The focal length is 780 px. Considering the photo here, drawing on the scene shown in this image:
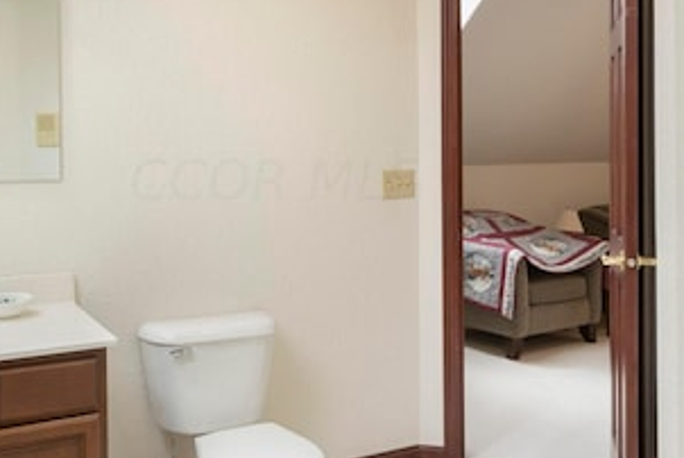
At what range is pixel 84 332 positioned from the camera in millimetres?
2156

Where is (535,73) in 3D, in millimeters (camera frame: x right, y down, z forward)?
(1420, -1157, 5878)

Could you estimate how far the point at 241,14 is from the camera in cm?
282

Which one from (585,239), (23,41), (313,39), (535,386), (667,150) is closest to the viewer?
(667,150)

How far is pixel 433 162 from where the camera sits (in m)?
3.25

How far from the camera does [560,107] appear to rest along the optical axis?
6341 millimetres

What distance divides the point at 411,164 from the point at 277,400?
109 cm

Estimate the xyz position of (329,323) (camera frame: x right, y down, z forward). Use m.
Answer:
(-0.06, 0.37, 3.12)

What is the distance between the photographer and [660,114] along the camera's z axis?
2.05m

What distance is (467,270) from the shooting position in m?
5.22

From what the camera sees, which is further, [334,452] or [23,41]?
[334,452]

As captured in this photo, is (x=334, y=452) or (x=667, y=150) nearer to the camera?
(x=667, y=150)

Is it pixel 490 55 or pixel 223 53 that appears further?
pixel 490 55

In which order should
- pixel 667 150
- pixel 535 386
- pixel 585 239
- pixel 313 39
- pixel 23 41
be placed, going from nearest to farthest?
pixel 667 150
pixel 23 41
pixel 313 39
pixel 535 386
pixel 585 239

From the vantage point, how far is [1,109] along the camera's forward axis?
2.38 m

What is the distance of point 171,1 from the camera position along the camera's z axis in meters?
2.67

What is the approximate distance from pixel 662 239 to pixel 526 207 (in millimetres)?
5089

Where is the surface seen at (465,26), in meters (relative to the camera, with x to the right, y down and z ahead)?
(0.83, -1.38, 5.31)

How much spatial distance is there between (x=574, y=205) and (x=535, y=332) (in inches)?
94.2

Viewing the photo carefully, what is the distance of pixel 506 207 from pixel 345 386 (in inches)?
164

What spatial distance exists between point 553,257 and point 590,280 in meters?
0.46

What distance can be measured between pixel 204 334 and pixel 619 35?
5.40 feet

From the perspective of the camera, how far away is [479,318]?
531cm
